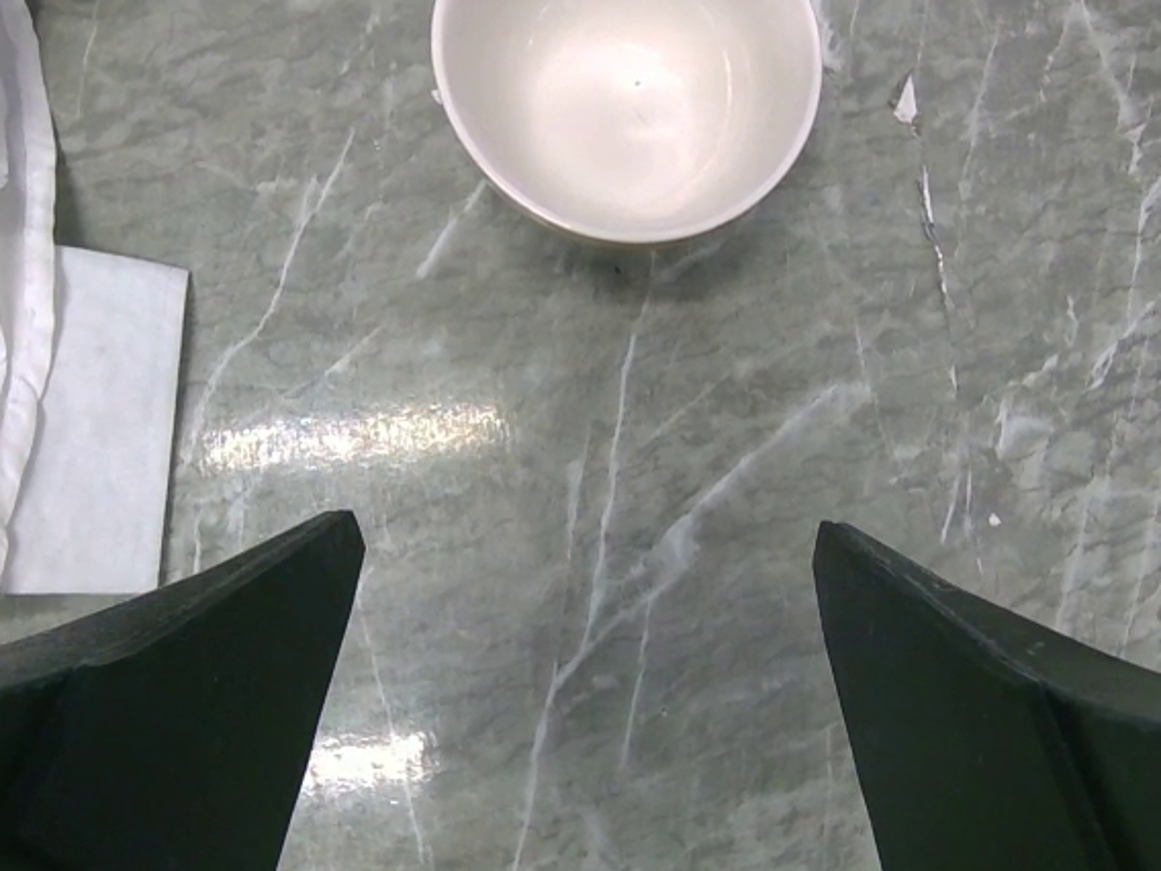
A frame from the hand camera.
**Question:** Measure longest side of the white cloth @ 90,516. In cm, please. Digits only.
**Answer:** 11

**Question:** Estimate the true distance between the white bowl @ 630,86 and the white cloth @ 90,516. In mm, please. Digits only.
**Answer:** 231

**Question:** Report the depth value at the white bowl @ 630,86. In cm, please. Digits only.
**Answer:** 29

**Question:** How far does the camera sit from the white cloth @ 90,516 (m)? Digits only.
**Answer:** 0.25

